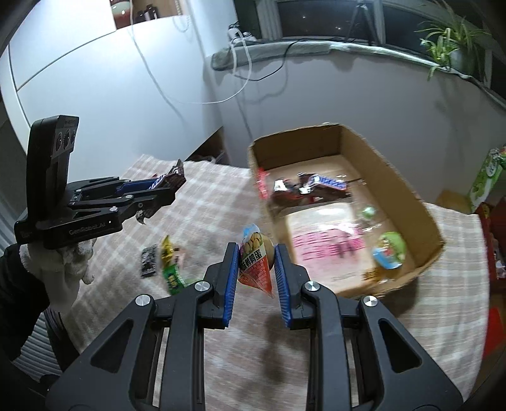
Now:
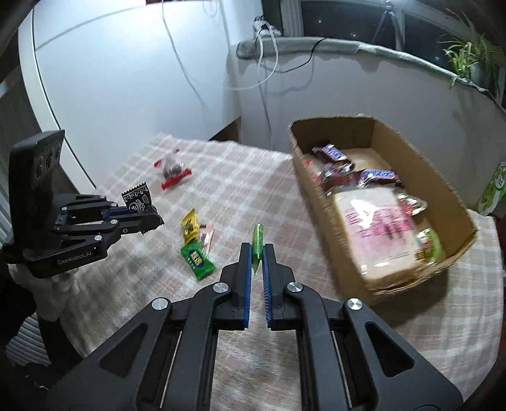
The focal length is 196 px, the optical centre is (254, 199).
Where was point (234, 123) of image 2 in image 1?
[217, 133]
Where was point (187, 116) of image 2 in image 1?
[168, 134]
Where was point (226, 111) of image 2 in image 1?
[207, 123]
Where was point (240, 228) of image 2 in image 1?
[208, 248]
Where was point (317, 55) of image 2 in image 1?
[290, 60]
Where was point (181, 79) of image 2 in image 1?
[158, 99]
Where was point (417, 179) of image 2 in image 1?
[384, 186]
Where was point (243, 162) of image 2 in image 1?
[214, 183]
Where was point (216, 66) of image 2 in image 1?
[193, 80]
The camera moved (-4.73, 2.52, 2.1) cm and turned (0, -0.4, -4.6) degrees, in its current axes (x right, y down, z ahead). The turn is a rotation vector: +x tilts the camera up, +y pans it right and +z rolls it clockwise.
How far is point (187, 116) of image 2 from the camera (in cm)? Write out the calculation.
In image 1: (168, 134)
Lens distortion: too large to triangulate
Estimated depth ≈ 54.3 cm
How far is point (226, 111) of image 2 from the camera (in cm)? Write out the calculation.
In image 1: (207, 123)
Lens distortion: too large to triangulate
Estimated depth ≈ 69.1 cm
